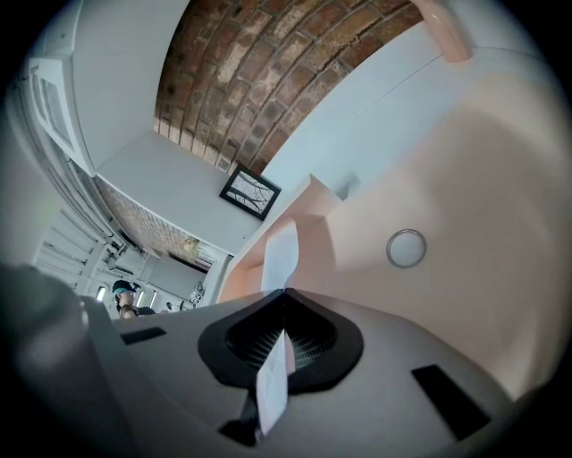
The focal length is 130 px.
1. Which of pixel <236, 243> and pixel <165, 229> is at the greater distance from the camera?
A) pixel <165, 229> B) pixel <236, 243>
A
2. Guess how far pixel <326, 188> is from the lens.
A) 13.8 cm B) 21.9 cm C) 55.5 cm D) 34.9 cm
A
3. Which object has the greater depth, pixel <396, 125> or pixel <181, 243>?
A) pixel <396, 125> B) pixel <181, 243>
B
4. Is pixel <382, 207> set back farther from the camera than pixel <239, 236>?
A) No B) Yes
A
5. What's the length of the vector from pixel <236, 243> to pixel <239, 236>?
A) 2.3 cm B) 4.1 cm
A
